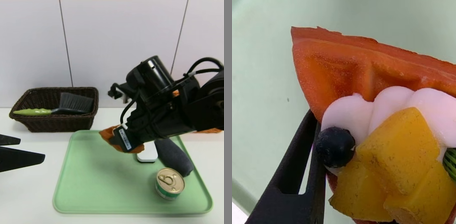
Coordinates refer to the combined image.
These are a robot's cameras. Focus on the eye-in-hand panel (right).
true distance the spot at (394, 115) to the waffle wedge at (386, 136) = 0.9cm.
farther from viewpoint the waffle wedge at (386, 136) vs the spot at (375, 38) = The spot at (375, 38).
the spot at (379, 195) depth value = 8.5cm.
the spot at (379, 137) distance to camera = 7.7cm.
